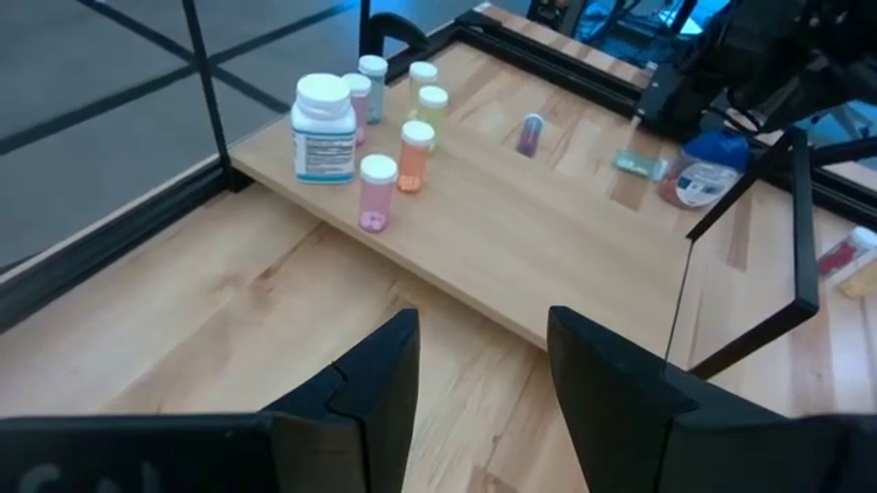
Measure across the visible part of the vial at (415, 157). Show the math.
True size ~ 6.3 cm
Endpoints: (412, 191), (419, 120)
Size in pixels = sqrt((419 - 412)**2 + (191 - 120)**2) = 71 px
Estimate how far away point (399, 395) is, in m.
0.078
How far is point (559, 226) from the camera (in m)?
0.410
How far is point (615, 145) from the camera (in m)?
0.608
